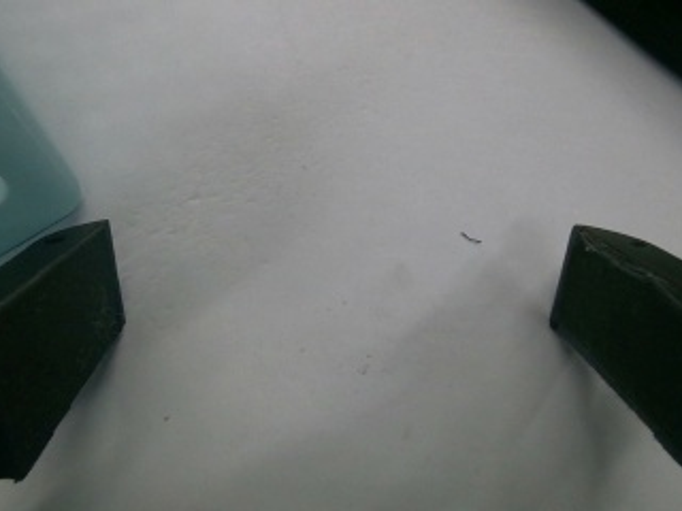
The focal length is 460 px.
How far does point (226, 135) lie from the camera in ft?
0.38

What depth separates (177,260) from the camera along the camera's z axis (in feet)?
0.33

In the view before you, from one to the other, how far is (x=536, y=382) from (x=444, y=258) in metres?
0.03

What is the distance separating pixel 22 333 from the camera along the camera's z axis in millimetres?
59

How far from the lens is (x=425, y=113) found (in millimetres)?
122

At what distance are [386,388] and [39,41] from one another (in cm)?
13.0

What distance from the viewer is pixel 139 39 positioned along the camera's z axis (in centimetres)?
12.5

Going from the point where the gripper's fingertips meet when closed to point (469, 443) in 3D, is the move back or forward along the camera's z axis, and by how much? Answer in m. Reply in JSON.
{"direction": "back", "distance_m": 0.022}

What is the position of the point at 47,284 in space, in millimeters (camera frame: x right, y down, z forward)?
(-43, 4, 65)

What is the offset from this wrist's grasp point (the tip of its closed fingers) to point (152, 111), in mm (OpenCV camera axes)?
(-50, -39, 4)

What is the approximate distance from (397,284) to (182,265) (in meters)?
0.05

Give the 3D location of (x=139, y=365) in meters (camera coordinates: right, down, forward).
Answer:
(-0.041, 0.022, 0.091)

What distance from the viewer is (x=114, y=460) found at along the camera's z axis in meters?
0.08

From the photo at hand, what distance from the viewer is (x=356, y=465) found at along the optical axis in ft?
0.28

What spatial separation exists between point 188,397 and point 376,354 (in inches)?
1.51

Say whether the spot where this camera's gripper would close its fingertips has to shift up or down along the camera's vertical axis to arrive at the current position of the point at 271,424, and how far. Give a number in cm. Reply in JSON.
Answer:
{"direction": "down", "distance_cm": 3.1}

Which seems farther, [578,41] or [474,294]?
[578,41]

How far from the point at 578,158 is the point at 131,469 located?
0.406 feet

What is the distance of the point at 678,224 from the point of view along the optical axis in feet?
0.38

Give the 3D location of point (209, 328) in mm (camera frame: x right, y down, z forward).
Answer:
(-27, 15, 95)

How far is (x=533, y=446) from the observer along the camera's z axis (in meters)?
0.09

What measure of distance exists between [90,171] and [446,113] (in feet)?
0.30

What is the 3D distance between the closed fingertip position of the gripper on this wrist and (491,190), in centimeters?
3.9

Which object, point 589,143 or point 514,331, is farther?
point 589,143

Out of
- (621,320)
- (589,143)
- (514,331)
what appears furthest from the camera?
(589,143)

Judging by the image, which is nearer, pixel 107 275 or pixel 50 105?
pixel 107 275

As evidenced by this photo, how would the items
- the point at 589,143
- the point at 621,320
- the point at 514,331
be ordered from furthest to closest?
the point at 589,143 → the point at 514,331 → the point at 621,320
